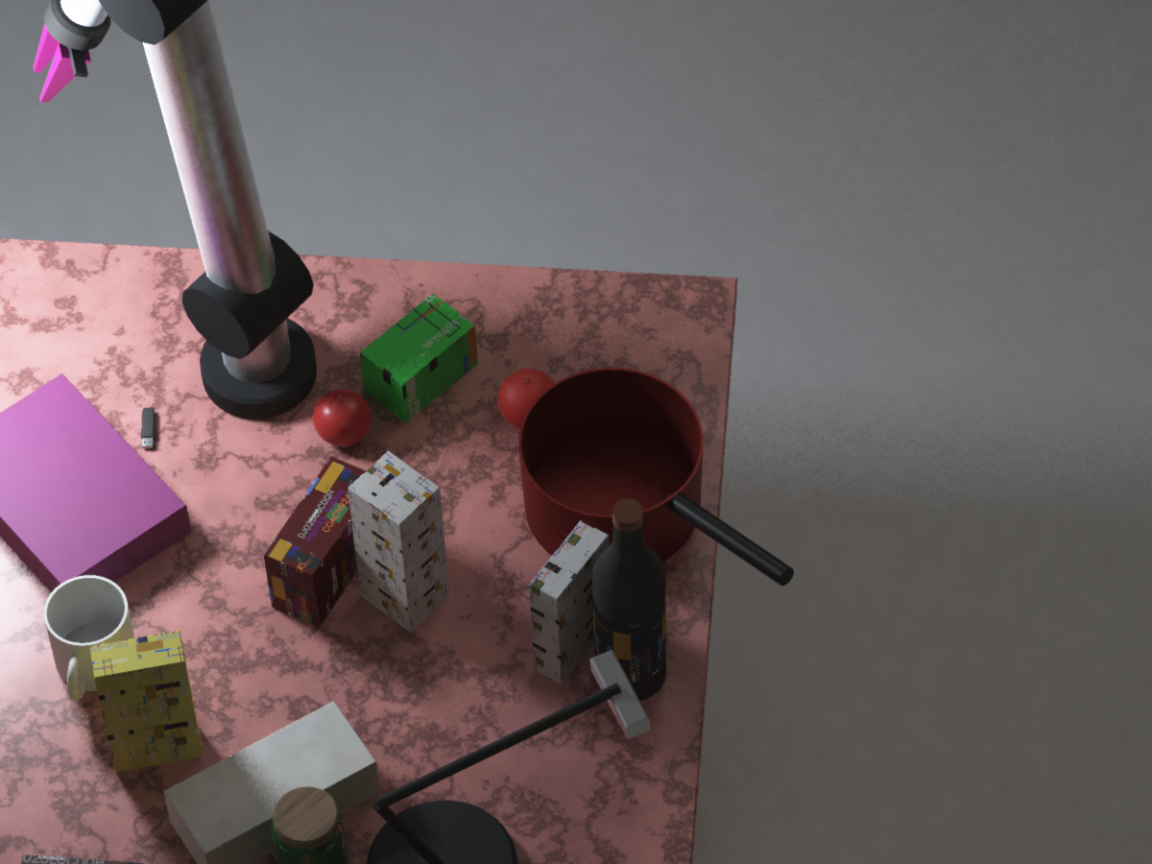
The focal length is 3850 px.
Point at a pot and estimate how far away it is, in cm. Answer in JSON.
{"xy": [620, 456], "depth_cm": 427.6}
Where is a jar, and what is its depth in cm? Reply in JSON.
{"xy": [308, 828], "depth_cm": 386.6}
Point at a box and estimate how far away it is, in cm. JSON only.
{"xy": [565, 603], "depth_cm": 400.2}
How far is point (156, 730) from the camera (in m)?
4.004
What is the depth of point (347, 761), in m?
3.980
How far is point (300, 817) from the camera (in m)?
3.874
